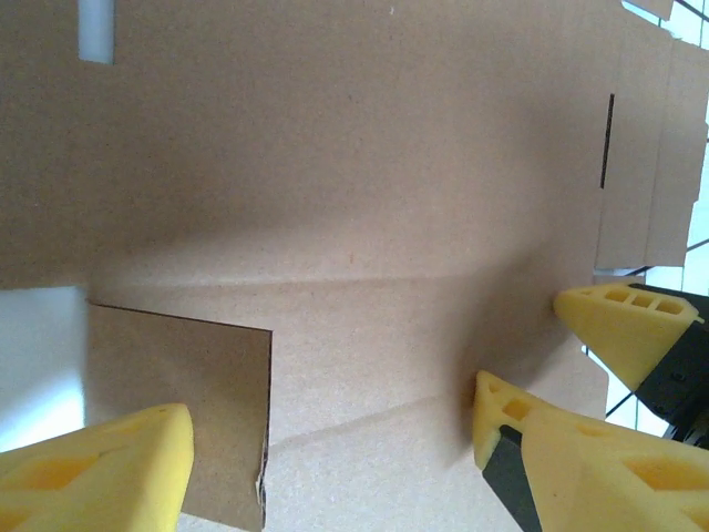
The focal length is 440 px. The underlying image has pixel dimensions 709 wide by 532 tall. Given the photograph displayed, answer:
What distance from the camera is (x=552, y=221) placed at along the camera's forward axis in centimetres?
23.9

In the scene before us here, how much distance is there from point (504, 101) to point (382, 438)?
15.8 cm

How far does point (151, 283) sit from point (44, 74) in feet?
0.170

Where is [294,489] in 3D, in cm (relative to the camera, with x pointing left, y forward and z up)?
(2.0, 14.8, -7.5)

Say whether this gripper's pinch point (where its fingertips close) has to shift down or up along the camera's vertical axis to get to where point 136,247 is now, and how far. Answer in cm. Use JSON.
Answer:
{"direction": "up", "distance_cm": 3.9}

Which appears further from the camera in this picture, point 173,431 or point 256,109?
point 256,109

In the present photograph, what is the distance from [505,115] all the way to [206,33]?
140 millimetres

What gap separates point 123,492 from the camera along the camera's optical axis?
6.7cm

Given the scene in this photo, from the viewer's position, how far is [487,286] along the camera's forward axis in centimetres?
20.7

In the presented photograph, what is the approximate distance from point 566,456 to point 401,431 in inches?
4.31

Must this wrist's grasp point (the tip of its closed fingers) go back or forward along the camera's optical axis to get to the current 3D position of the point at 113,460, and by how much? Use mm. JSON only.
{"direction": "back", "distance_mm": 25}

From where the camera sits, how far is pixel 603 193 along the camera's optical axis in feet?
0.905

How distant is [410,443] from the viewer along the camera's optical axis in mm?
184

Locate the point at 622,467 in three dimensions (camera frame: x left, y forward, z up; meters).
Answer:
(-0.041, 0.066, -0.030)

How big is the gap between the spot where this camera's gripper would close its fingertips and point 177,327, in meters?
0.046

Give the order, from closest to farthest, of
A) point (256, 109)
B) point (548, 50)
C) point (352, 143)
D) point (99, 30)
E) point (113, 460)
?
point (113, 460) → point (99, 30) → point (256, 109) → point (352, 143) → point (548, 50)

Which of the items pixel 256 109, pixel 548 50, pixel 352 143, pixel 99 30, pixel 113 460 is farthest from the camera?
pixel 548 50

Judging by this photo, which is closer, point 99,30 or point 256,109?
point 99,30

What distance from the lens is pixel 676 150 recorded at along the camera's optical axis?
0.353 m

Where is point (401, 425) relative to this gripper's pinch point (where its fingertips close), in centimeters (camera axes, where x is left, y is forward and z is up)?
(-1.9, 8.5, -3.0)

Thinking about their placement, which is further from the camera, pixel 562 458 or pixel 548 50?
pixel 548 50

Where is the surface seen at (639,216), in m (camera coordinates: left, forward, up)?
(-0.211, 0.318, 0.038)

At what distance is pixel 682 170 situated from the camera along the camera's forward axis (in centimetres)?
37.0

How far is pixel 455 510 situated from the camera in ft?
0.689

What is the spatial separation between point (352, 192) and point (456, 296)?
7.3 cm

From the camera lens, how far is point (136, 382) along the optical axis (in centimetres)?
10.2

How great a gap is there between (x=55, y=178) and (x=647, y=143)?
1.186 feet
